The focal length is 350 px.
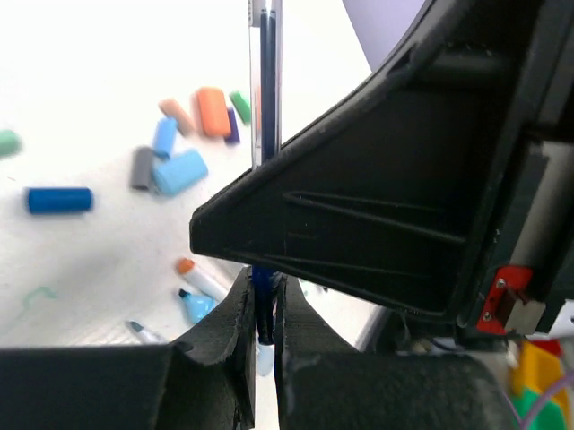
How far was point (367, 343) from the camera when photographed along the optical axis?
0.41 m

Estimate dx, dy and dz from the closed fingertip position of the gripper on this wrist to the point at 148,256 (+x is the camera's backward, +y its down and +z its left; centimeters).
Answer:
(-9.2, 0.2, 9.1)

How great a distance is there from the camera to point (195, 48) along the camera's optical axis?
12.21 inches

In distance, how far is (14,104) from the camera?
20.1 centimetres

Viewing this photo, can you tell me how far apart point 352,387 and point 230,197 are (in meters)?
0.08

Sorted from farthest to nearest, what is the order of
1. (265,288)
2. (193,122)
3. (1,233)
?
(193,122) > (1,233) > (265,288)

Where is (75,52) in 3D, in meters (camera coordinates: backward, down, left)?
(-0.233, -0.112, 0.146)

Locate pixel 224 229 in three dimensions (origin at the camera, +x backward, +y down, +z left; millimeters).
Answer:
(-106, 4, 21)

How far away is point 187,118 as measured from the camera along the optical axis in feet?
0.91

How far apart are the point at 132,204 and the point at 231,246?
0.16 meters

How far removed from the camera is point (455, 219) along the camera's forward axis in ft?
0.30

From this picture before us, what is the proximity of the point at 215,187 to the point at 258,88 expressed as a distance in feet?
0.68

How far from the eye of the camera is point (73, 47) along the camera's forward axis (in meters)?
0.23

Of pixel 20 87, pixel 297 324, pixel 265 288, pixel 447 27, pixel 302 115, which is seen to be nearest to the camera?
pixel 447 27

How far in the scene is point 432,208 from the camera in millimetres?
93

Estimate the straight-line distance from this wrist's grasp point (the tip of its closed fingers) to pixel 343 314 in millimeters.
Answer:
261

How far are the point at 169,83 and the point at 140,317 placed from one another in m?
0.18

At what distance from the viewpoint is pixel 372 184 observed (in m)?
0.09

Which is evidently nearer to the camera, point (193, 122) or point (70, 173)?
point (70, 173)

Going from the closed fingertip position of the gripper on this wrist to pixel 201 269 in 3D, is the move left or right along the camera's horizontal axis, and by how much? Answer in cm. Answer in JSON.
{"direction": "left", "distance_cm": 6.0}

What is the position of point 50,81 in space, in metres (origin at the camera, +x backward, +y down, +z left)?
(-0.218, -0.086, 0.153)

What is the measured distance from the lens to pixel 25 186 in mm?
196

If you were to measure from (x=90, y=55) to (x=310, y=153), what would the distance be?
0.746ft

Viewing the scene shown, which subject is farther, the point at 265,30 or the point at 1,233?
the point at 1,233

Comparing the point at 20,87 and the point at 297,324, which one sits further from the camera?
the point at 20,87

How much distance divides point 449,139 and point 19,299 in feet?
0.71

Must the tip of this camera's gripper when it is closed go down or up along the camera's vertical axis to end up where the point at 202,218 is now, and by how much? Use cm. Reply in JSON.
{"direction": "up", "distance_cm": 2.4}
